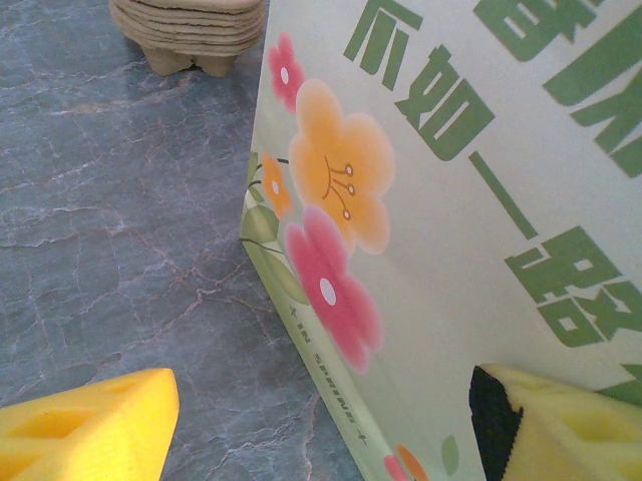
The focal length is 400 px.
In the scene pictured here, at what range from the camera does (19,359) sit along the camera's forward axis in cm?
20.1

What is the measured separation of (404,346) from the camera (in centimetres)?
12.9

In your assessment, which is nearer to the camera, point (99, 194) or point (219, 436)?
point (219, 436)

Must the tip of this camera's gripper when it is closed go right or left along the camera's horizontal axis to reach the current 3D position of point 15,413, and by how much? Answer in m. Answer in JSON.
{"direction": "left", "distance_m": 0.055}

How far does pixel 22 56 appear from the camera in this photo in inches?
11.29

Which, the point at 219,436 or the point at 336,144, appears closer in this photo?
the point at 336,144

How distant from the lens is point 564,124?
0.213ft

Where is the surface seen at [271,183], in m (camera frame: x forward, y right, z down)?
(0.183, -0.021, -0.027)

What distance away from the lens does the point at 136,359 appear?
0.708ft

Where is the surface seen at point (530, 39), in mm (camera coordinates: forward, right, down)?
(65, 36, -34)

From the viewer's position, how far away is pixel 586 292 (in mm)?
70

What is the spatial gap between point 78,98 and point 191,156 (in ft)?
0.299

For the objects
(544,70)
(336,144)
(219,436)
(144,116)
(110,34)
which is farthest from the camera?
(110,34)

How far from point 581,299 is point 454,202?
0.032m

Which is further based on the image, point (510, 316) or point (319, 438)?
point (319, 438)

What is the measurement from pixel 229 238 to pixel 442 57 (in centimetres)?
20.5

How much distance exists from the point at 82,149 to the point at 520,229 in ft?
0.917

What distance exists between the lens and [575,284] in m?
0.072

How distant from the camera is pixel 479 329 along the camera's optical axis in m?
0.096

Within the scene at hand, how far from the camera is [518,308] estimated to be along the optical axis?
0.277 ft

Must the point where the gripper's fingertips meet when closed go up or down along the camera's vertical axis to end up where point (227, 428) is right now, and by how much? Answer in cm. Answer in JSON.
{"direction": "down", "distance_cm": 6.6}

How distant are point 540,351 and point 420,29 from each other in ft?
0.239

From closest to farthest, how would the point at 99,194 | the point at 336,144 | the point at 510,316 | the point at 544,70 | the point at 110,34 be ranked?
the point at 544,70 → the point at 510,316 → the point at 336,144 → the point at 99,194 → the point at 110,34

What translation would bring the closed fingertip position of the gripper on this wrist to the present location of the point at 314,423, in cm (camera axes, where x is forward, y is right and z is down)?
(13.1, -0.2, 7.0)

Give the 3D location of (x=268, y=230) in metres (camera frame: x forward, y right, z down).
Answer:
(0.210, -0.025, -0.006)

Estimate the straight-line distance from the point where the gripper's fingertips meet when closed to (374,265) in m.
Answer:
0.048

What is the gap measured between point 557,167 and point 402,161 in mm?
39
